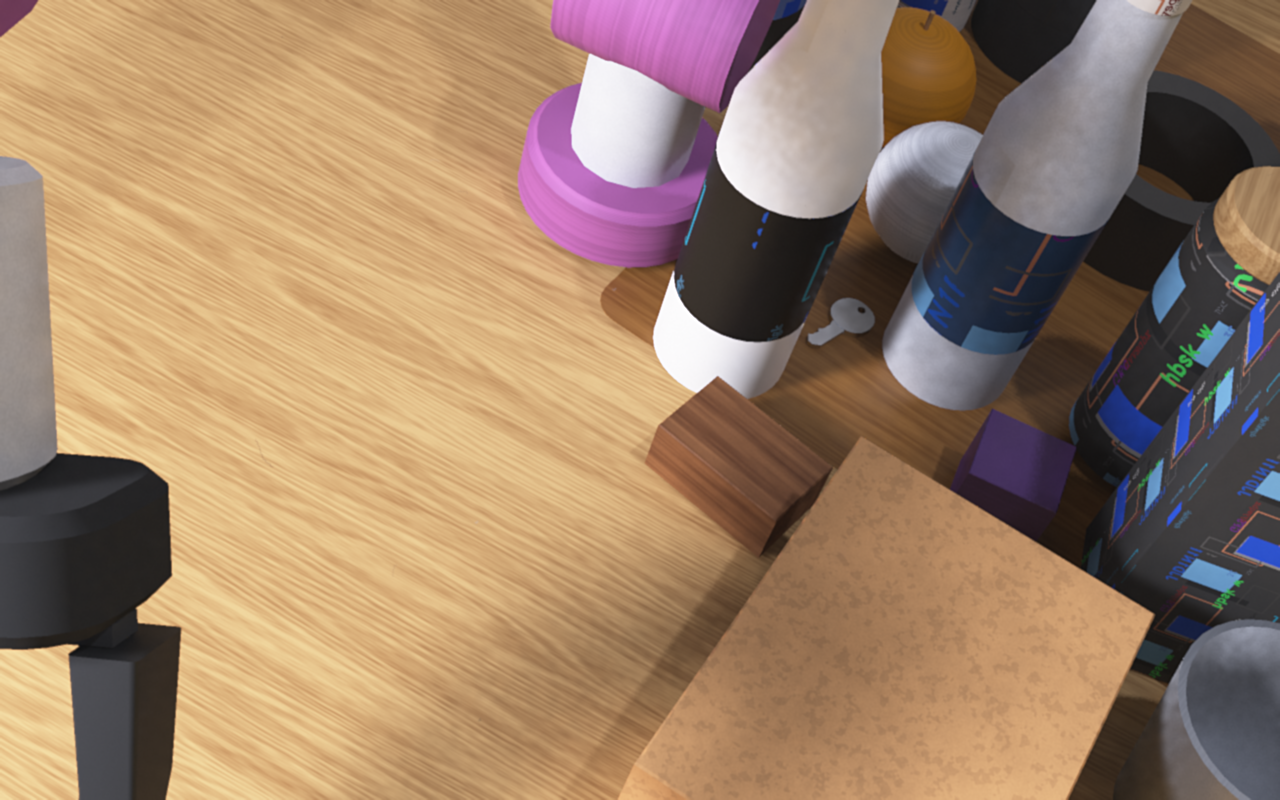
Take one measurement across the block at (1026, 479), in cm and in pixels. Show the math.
True size: about 4.2 cm
Endpoints: (967, 450), (1060, 496)
Size in the image = sqrt((1060 - 967)^2 + (496 - 450)^2) = 104 px
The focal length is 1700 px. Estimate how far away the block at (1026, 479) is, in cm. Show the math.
Depth = focal length * true size / size in the image = 1700 * 4.2 / 104 = 68.7 cm
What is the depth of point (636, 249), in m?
0.755
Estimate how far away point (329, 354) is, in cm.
70.4
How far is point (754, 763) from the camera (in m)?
0.540
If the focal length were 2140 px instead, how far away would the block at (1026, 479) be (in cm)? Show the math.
Depth = focal length * true size / size in the image = 2140 * 4.2 / 104 = 86.4 cm
